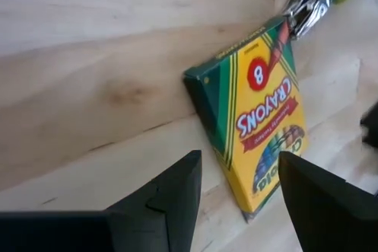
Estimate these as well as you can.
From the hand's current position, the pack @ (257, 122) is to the right.
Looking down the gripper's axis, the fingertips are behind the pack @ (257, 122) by 3.0 centimeters.
